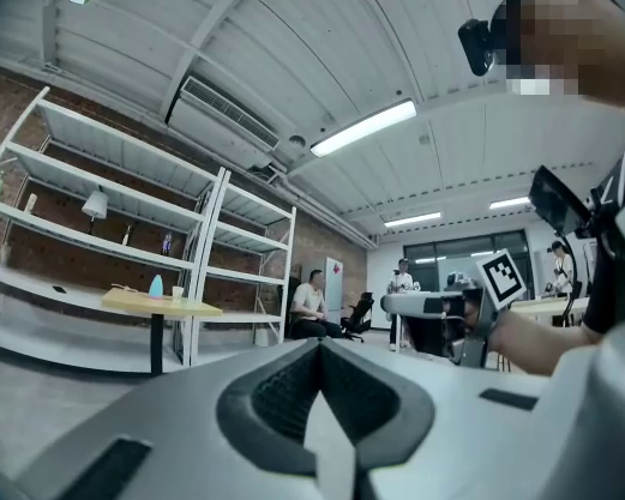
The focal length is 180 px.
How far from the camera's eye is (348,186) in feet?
10.36

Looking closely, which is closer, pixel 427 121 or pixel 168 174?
pixel 168 174

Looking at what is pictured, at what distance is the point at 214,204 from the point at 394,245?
4.81m

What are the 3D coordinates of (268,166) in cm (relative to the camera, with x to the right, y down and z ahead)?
(-62.9, -117.8, 238.6)

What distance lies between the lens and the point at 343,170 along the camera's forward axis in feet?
9.08

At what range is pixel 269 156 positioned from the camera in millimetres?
2206

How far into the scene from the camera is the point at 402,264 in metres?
3.21

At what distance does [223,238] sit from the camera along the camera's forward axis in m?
1.98

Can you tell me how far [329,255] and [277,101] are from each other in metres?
2.94

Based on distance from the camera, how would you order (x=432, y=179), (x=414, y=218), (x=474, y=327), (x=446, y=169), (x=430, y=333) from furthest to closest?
(x=414, y=218), (x=432, y=179), (x=446, y=169), (x=430, y=333), (x=474, y=327)

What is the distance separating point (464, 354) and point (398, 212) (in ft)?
13.64

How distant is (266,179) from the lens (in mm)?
2665

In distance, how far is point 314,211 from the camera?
11.096 feet

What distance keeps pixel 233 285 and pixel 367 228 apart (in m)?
3.75

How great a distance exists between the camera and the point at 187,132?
1.71 m

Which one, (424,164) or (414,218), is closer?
(424,164)

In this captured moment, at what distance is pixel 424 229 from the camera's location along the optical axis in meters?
4.49

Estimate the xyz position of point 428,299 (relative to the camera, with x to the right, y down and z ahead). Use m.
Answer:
(0.144, 0.061, 0.196)

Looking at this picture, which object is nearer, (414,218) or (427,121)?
(427,121)

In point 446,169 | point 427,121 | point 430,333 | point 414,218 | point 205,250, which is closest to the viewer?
point 430,333

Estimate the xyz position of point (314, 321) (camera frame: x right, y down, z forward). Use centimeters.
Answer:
(2.4, 85.5, 206.0)

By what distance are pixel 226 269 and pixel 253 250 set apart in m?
0.45

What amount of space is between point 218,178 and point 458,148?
3013mm
